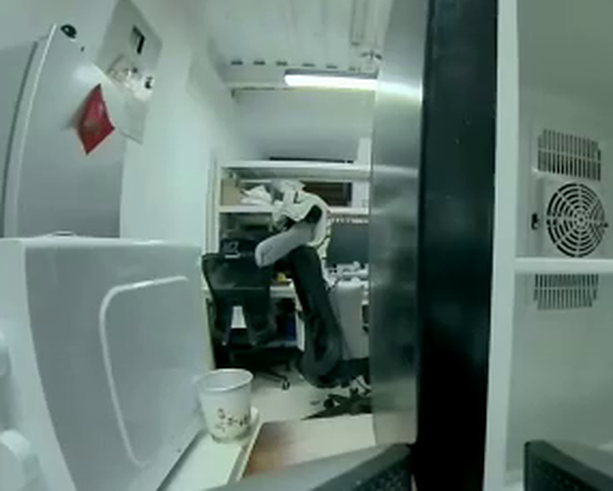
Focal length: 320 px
**What's the camera depth reading for the surface at <249, 200>? Tell me briefly.**
Somewhere near 353 cm.

**I need to know: is the paper cup over 20 cm from the camera?**
Yes

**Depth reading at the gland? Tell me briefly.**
I don't see any gland in this image.

